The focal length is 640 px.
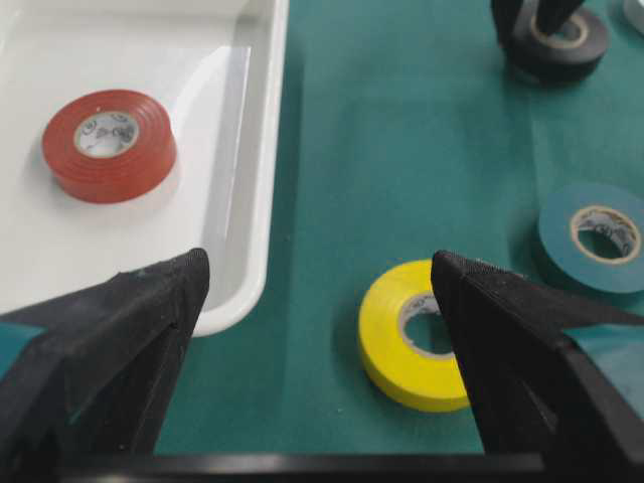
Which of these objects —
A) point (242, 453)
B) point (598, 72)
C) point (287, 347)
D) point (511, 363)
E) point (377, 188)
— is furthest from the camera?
point (598, 72)

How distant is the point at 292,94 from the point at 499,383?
323 millimetres

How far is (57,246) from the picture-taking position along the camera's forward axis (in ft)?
1.161

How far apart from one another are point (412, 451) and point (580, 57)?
27.9 cm

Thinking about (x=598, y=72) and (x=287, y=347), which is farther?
(x=598, y=72)

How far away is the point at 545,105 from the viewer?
1.384 ft

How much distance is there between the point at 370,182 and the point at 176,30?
0.188m

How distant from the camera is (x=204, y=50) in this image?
17.49 inches

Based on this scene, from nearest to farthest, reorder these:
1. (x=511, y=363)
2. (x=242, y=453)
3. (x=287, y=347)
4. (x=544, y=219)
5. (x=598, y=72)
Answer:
1. (x=511, y=363)
2. (x=242, y=453)
3. (x=287, y=347)
4. (x=544, y=219)
5. (x=598, y=72)

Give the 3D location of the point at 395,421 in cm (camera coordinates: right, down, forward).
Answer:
(4.0, 8.8, 30.5)

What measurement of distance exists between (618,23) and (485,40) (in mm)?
104

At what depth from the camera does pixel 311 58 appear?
1.455 feet

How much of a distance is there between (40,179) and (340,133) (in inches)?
7.24

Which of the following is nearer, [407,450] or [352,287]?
[407,450]

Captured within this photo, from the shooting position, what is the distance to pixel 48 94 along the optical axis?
1.374 feet

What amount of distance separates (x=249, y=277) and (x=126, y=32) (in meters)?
0.245

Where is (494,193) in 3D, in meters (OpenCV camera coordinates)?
(0.108, -0.025, 0.381)

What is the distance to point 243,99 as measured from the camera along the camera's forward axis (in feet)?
1.375

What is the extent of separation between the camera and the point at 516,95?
1.399 feet

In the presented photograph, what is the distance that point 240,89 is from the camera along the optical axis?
0.424m

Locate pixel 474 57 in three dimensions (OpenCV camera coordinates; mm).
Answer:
(113, -125, 446)

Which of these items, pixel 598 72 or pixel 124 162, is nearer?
pixel 124 162

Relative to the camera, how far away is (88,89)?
42.2 cm
